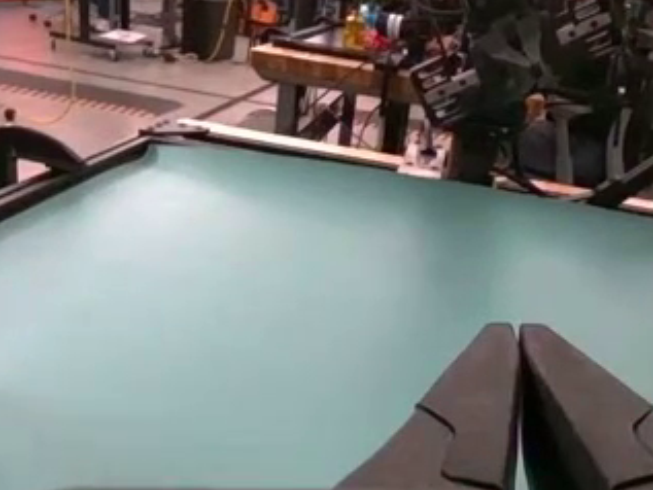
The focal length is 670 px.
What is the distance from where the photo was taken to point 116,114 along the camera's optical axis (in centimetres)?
433.2

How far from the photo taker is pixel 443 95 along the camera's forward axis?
577mm

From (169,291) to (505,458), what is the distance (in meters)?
0.459

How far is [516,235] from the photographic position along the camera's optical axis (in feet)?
2.139

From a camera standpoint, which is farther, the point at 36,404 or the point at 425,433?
the point at 36,404

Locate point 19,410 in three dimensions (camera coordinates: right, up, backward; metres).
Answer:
(-0.153, -0.085, -0.378)

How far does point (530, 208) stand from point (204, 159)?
369mm

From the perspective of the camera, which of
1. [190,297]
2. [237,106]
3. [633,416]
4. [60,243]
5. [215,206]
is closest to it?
[633,416]

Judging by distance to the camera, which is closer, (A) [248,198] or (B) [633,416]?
(B) [633,416]

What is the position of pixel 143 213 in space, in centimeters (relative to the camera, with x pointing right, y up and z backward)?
(-15.7, 2.8, -63.2)

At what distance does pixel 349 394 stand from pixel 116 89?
4877 millimetres

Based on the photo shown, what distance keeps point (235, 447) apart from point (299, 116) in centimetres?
176.5

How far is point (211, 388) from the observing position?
0.404 m

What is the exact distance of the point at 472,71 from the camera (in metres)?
0.563

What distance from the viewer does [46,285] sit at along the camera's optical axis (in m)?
0.501

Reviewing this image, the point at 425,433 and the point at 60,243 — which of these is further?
the point at 60,243

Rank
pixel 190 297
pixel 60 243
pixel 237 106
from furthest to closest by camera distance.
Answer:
pixel 237 106 > pixel 60 243 > pixel 190 297

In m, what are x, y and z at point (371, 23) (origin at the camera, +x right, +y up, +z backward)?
(0.147, 0.695, -2.105)

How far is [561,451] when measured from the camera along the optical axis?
0.073 metres

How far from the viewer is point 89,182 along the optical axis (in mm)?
691

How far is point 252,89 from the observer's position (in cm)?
528.4

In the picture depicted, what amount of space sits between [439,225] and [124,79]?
4967 millimetres
